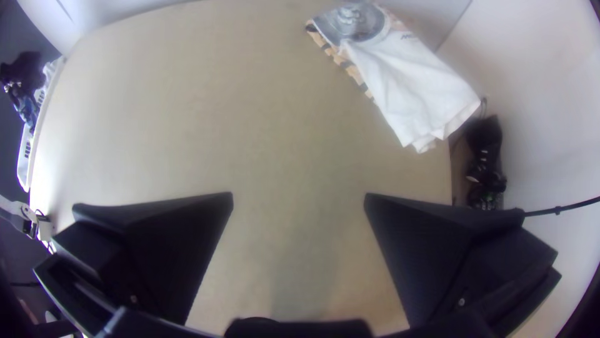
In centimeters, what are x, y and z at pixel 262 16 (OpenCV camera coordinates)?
(-8.0, -27.0, 39.6)

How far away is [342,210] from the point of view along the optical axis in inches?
11.37

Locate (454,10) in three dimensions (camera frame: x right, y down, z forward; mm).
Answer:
(549, -474, 508)

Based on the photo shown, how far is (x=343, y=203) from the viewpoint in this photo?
29.2cm

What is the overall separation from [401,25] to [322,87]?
0.202m

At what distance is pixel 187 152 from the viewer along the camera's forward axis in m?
0.307

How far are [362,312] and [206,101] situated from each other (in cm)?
42.4

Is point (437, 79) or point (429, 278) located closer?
point (429, 278)

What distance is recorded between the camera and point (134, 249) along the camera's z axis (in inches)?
1.56

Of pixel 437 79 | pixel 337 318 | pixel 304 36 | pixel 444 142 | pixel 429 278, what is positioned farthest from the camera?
pixel 304 36

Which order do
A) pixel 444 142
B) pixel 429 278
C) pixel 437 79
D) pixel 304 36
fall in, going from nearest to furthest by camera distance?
1. pixel 429 278
2. pixel 437 79
3. pixel 444 142
4. pixel 304 36

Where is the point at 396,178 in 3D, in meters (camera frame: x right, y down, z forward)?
(0.147, 0.054, 0.303)

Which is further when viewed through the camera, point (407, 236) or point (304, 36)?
point (304, 36)

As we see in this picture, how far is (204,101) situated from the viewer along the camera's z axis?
33.3cm

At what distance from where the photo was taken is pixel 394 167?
1.011 ft

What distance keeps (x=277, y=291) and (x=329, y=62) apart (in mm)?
380

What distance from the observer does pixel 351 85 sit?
34.7 cm

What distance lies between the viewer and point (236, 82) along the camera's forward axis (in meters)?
0.344

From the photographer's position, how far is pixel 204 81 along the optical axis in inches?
13.57

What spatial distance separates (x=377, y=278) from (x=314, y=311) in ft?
0.342

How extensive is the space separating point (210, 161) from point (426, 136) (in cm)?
32.2

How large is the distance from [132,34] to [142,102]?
274 mm

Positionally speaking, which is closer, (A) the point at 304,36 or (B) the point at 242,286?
(B) the point at 242,286
